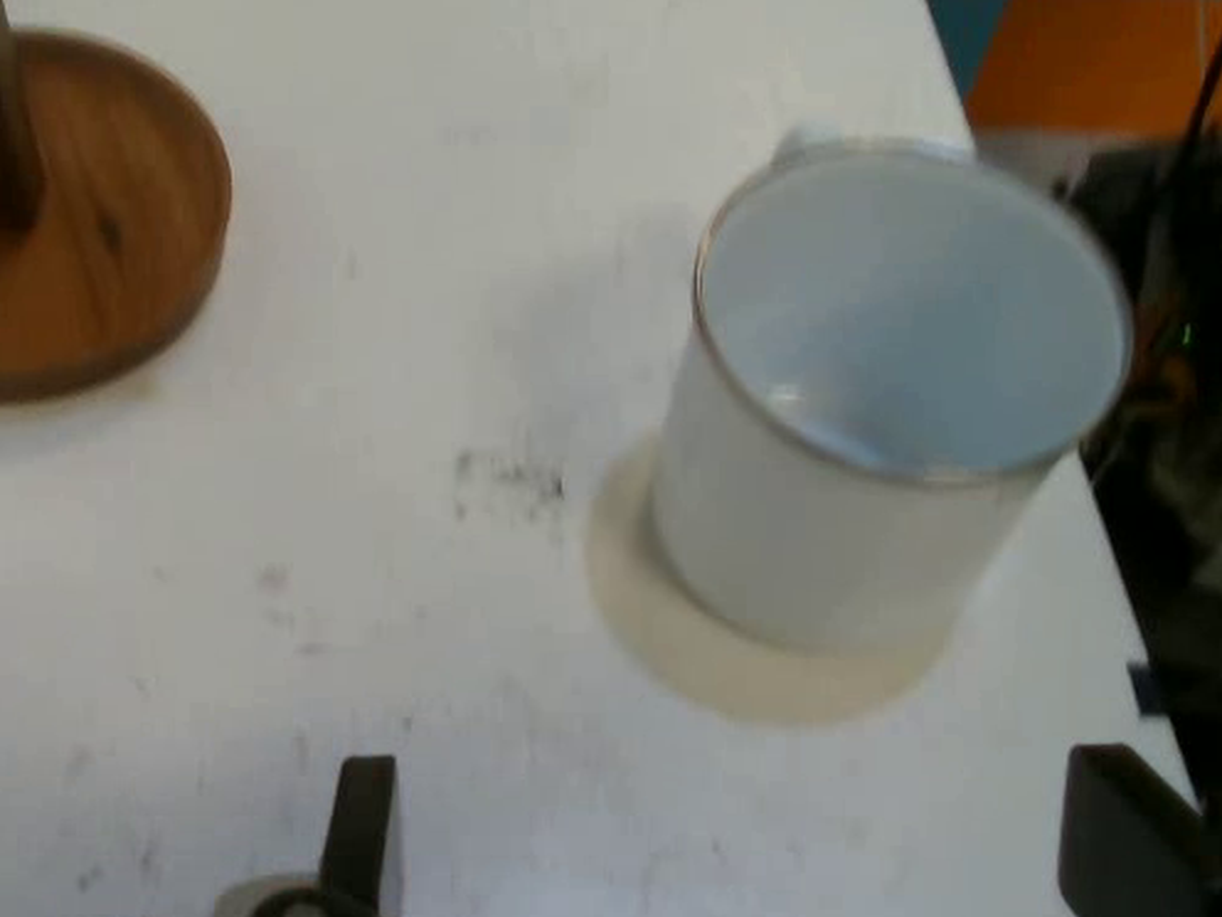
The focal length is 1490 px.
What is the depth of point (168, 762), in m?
0.409
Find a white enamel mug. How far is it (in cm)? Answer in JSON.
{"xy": [883, 405], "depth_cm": 46.0}
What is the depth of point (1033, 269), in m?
0.398
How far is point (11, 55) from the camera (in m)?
0.444
